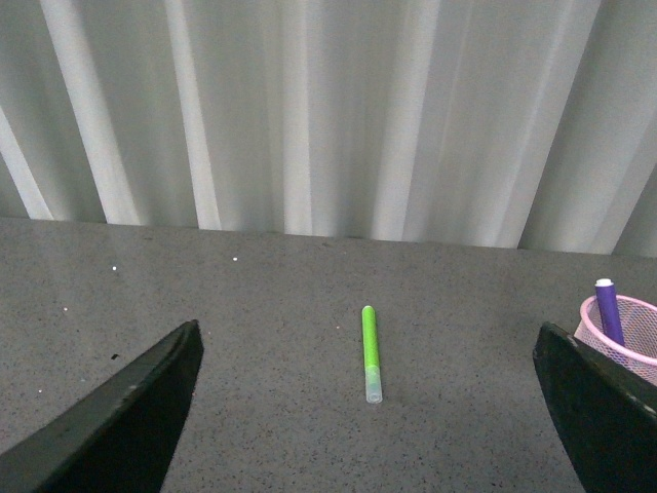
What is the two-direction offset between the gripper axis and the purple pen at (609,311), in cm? Right by 26.1 cm and down by 17.4 cm
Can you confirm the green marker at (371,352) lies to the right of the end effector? Yep
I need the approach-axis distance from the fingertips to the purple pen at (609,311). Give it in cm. Roughly 23.1 cm
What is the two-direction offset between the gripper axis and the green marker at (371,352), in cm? Right by 3.8 cm and down by 24.8 cm
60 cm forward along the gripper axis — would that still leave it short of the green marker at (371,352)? Nope
